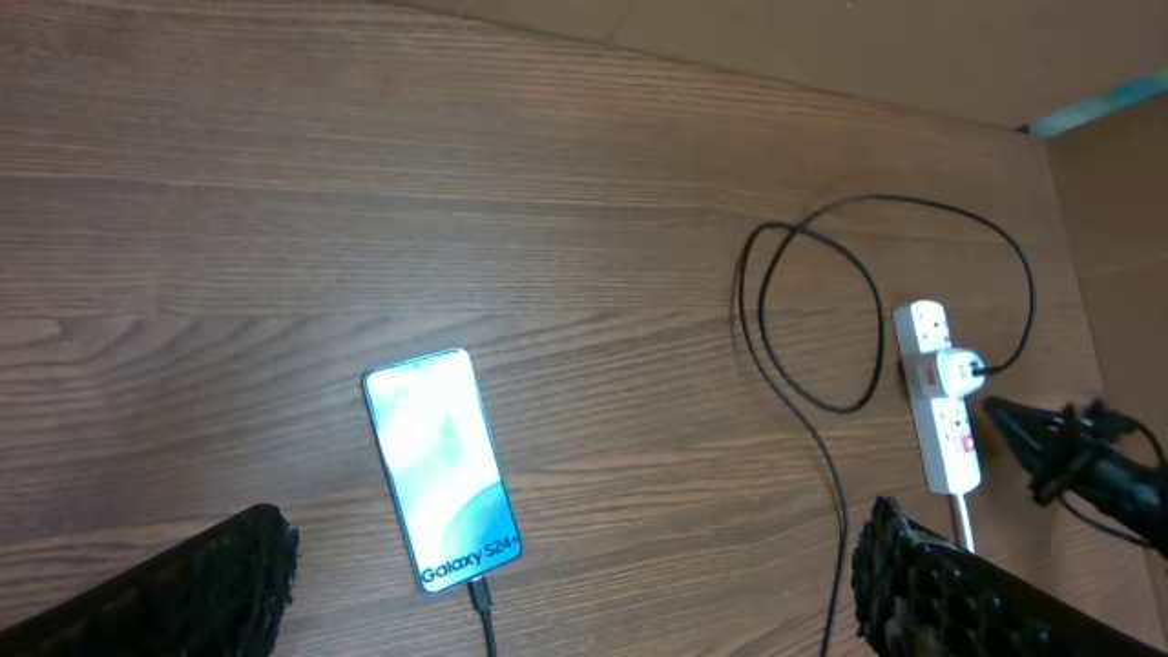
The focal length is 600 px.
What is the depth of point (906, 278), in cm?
68.5
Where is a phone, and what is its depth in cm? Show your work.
Position in the image: (427, 411)
Edges: (412, 360), (474, 578)
Size in pixels = √((474 − 412)² + (578 − 360)²) = 227 px
Actual size ≈ 15.7 cm
Depth = focal length × actual size ÷ size in pixels = 600 × 15.7 ÷ 227 = 41.5 cm
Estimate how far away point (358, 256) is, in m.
0.425
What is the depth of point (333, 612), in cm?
37.7
